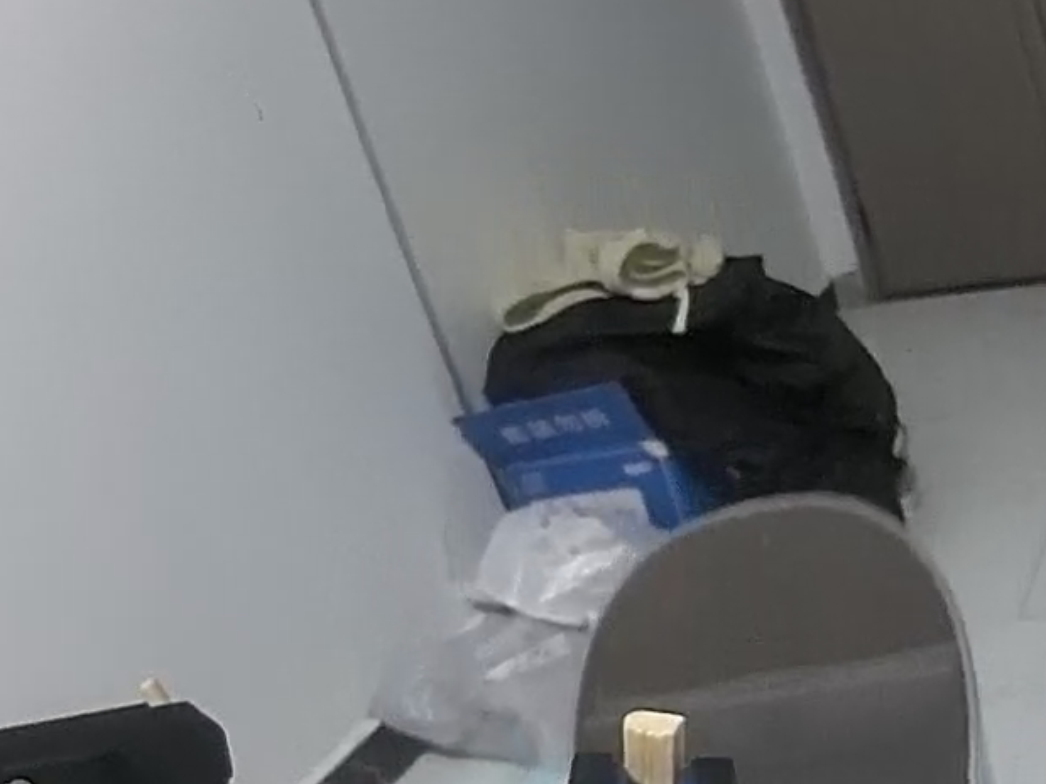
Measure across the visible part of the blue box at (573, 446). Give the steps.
True size: about 31.9 cm
Endpoints: (461, 429), (680, 463)
Apparent size = sqrt((680 - 461)^2 + (463 - 429)^2) = 222 px
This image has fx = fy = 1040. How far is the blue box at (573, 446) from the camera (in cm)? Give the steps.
Distance = focal length * true size / apparent size = 1040 * 31.9 / 222 = 149.4 cm
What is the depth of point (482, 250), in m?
1.544
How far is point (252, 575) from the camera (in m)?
1.182
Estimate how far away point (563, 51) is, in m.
1.738
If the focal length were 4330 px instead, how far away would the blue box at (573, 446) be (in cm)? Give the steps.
Distance = focal length * true size / apparent size = 4330 * 31.9 / 222 = 622.2 cm
